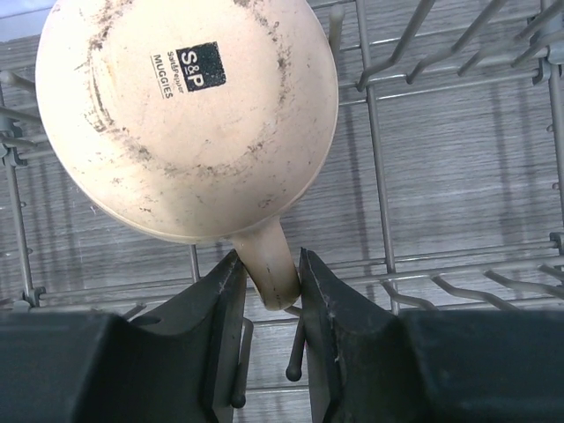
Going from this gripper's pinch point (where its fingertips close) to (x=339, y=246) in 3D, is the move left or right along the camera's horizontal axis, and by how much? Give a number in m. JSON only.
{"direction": "right", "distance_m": 0.042}

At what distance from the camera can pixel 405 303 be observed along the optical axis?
0.704 feet

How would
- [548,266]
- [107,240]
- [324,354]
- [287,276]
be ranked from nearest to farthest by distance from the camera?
[324,354] < [287,276] < [548,266] < [107,240]

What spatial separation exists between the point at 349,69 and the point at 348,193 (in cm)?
7.8

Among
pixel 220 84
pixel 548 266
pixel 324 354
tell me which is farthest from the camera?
pixel 548 266

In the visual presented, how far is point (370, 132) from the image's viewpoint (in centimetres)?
21.7

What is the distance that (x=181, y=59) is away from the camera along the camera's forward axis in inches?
3.31

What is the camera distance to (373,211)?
0.218 meters

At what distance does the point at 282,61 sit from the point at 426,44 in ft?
0.539

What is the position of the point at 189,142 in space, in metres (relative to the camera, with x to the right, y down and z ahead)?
(-0.022, -0.019, 0.089)

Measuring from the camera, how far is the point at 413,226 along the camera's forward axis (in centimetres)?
21.5

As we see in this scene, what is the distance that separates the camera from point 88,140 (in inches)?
3.41

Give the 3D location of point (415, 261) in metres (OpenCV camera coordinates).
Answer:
(0.086, 0.029, 0.215)

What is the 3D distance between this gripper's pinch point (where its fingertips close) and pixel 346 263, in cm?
8.6

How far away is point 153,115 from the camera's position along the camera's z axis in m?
0.086

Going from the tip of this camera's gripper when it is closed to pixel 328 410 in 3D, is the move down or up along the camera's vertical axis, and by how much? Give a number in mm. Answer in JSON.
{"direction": "down", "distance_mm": 24}

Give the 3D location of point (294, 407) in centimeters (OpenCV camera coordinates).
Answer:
(1.2, 12.7, 22.7)

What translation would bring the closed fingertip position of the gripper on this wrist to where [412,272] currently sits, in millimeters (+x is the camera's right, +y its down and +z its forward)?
(87, 18, 66)

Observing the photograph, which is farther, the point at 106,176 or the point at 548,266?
the point at 548,266

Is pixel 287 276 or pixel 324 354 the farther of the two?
pixel 287 276

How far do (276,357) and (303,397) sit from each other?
32 mm

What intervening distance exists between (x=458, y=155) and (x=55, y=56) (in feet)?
0.685

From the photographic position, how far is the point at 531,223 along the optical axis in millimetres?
207

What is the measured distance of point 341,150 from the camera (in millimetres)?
219

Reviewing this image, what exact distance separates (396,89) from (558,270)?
14.7 cm

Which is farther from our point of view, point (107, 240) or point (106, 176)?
point (107, 240)

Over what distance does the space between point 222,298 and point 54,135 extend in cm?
6.1
